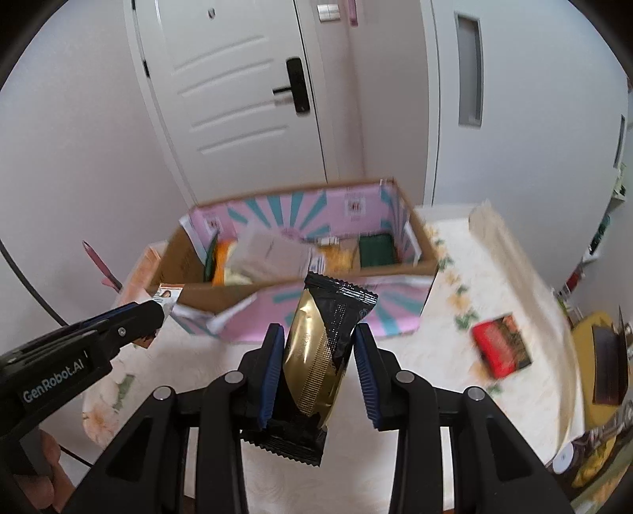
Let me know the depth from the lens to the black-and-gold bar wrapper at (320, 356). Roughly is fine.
10 cm
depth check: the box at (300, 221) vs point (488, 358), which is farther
The box at (300, 221)
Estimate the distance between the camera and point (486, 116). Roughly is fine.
26 cm
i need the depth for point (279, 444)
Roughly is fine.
9 cm
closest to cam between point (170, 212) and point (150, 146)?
Point (150, 146)
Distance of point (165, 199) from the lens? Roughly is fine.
104 cm
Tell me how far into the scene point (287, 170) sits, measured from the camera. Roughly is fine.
114 cm
